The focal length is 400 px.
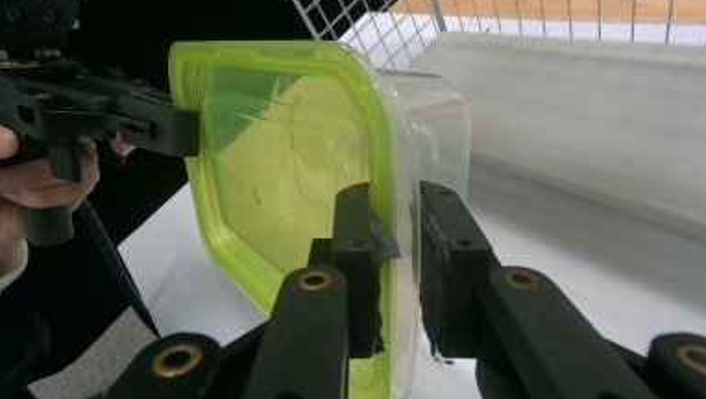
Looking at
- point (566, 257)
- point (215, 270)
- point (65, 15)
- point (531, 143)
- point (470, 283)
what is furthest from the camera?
point (215, 270)

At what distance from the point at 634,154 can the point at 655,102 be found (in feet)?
0.167

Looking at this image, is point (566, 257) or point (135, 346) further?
point (135, 346)

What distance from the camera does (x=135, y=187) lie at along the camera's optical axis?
1.074 m

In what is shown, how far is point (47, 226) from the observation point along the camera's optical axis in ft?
0.814

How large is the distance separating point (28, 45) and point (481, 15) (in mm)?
425

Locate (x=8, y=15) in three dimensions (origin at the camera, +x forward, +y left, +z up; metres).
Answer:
(0.196, 0.168, 0.090)

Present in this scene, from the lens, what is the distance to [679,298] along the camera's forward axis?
0.224 metres

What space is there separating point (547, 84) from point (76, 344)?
1.445 m

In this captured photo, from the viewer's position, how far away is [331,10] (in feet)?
2.809

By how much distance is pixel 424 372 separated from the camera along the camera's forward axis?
264 millimetres

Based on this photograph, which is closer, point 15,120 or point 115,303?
point 15,120

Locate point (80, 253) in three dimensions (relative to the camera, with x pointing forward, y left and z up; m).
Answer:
(1.097, 0.739, -0.148)

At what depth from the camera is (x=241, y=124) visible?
0.181 metres

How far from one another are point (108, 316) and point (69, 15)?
126.3 centimetres

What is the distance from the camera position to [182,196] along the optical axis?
534 mm

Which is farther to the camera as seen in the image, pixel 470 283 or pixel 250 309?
pixel 250 309

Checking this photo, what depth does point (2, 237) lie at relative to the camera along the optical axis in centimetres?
25.2

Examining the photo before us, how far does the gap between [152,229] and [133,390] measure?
0.524 metres

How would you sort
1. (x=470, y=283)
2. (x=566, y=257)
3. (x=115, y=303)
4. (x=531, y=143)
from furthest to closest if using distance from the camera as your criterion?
(x=115, y=303)
(x=531, y=143)
(x=566, y=257)
(x=470, y=283)

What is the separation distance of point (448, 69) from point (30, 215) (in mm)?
374

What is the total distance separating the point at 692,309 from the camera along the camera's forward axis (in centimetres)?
21.8

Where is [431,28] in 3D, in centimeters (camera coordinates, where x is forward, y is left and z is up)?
(49.4, -9.8, 21.3)
